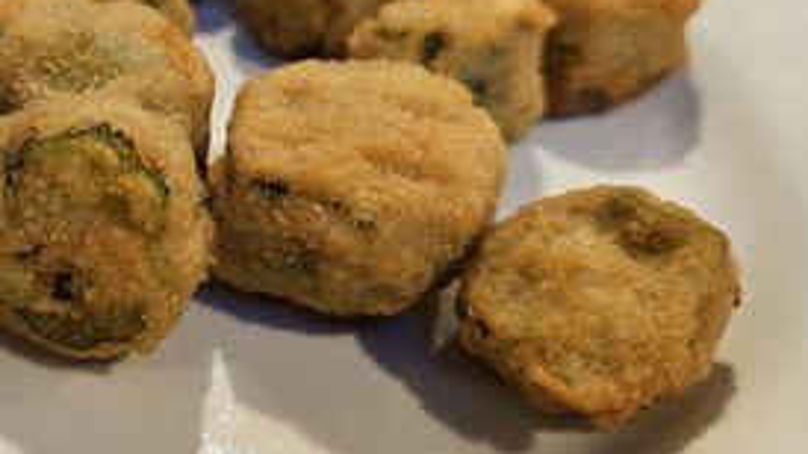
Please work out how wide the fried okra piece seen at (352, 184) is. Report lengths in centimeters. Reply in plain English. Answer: I'd estimate 2.8 cm.
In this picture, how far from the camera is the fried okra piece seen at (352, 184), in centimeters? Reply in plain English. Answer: I'd say 20.0 cm.
